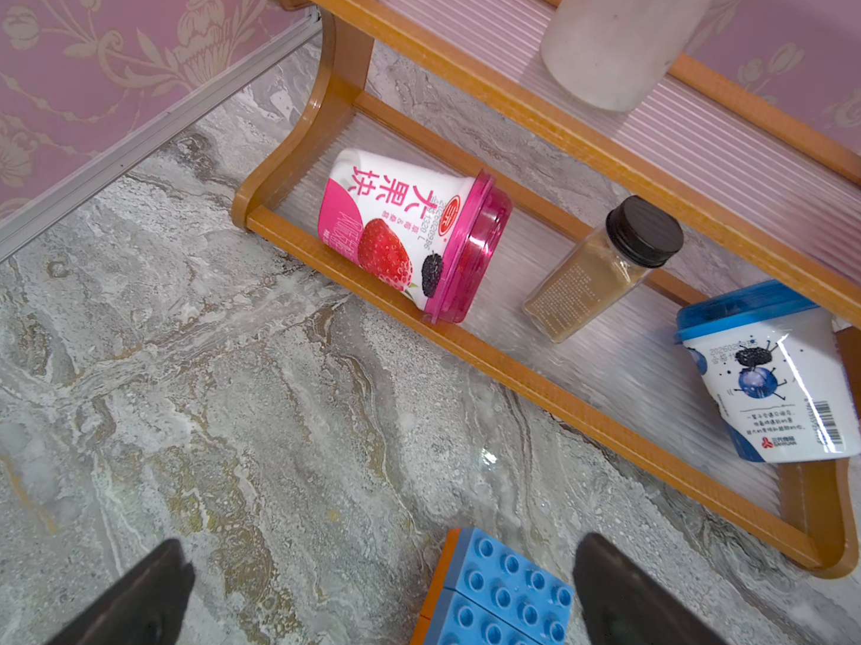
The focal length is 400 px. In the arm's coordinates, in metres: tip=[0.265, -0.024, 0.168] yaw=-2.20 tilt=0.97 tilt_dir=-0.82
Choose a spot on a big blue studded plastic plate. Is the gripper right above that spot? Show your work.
Big blue studded plastic plate: pixel (498, 606)
Where the gripper would land: (310, 551)
Offset right in the image ≈ 0.092 m
Offset up in the image ≈ -0.023 m
Image right, in the arm's axes = (cos(yaw), sin(yaw)) = (cos(-2.20), sin(-2.20)) = (-0.589, -0.808)
Image up, in the arm's axes = (-sin(yaw), cos(yaw)) = (0.808, -0.589)
Move = offset right × image right + offset up × image up = 0.092 × (-0.589, -0.808) + (-0.023) × (0.808, -0.589) = (-0.073, -0.061) m
Goal = tip + move = (0.265, -0.024) + (-0.073, -0.061) = (0.192, -0.085) m
Length of the move = √((-0.073)² + (-0.061)²) = 0.095 m
Lined up (within 0.02 m)? 0.095 ≥ 0.02, so no
